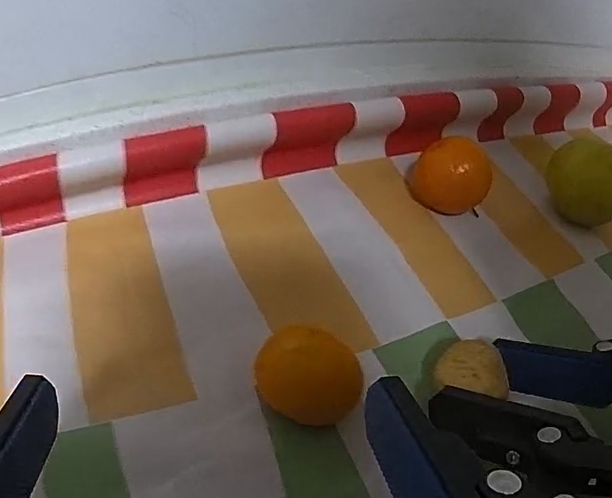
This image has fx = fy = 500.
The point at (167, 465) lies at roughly 0.143 m from the camera.
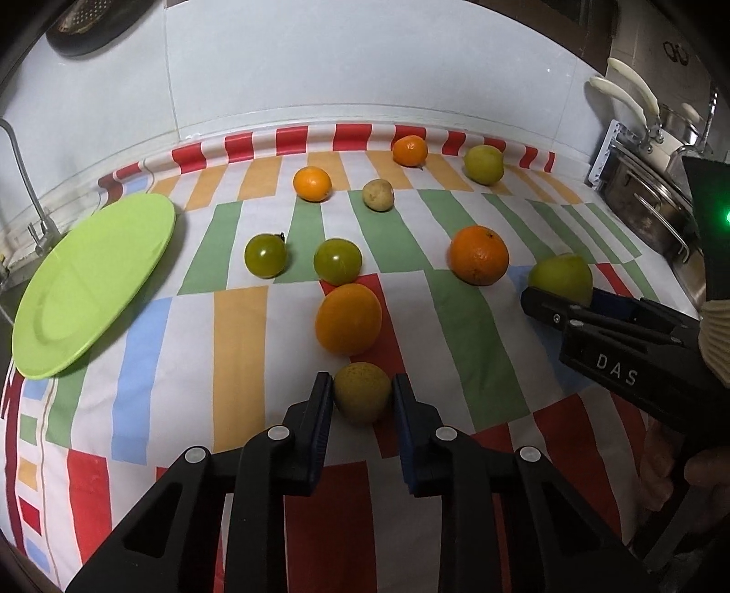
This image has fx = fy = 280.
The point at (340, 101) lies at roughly 0.279 m from the camera.
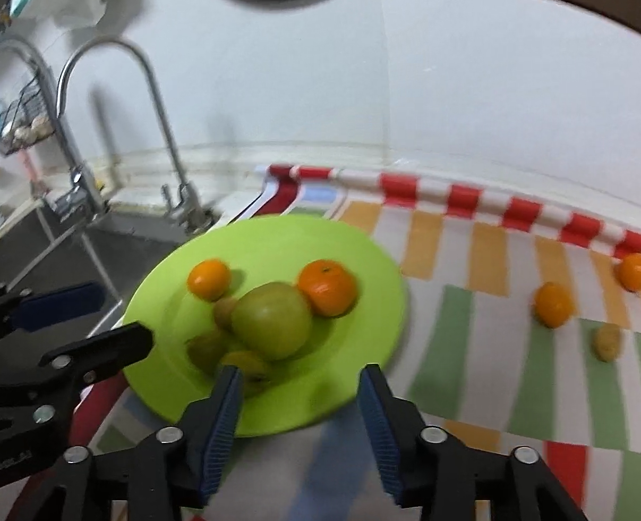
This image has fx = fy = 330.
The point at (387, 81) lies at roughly 0.293 m from the camera.
